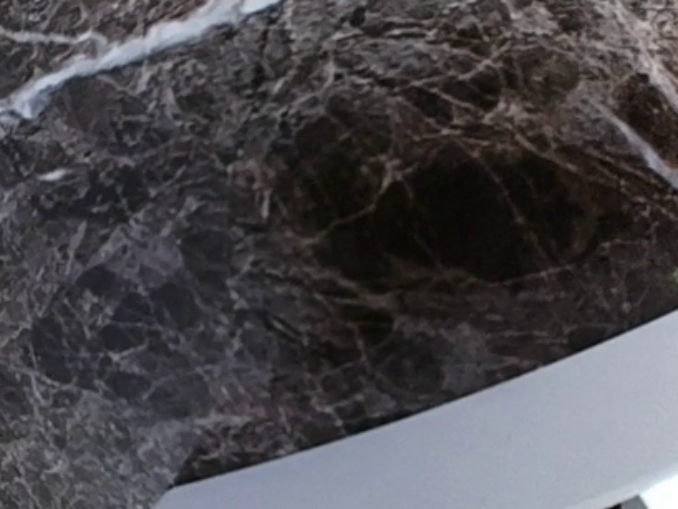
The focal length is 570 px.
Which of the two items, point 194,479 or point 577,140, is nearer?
point 577,140

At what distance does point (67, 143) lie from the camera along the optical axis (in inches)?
3.60

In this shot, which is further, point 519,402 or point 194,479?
point 194,479

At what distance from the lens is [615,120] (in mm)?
78

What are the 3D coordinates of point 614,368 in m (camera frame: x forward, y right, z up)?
(0.074, 0.039, -0.016)

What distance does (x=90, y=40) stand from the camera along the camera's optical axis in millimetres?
87

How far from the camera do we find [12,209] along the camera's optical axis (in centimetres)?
9.6

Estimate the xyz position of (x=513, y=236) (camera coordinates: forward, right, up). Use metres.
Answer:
(0.084, 0.026, 0.003)

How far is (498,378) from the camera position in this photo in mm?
88

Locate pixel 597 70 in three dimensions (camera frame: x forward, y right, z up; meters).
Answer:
(0.077, 0.039, 0.028)

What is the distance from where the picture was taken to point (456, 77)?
81 millimetres

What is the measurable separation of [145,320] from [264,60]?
0.049 metres

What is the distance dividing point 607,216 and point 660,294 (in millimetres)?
16

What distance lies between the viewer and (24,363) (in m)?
0.102

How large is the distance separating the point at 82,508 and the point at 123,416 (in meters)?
0.029

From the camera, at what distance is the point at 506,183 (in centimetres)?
8.2

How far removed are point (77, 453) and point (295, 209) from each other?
0.069 m

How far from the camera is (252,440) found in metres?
0.097

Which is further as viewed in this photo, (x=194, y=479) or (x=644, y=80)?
(x=194, y=479)

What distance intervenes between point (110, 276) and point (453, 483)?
0.067 m

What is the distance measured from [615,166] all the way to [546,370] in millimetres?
33
